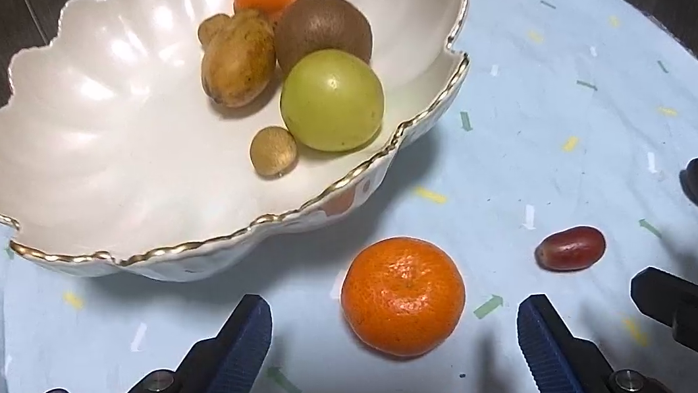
<question>Suppose a fan blew on the scalloped white bowl at <108, 148> from the side that faces the centre of the picture. Which way would it get pushed, left or right?</question>
<answer>left</answer>
<question>To remove the part of the scalloped white bowl at <108, 148> from the shot by discarding one half, right or left, which half goes?</question>
<answer>left</answer>
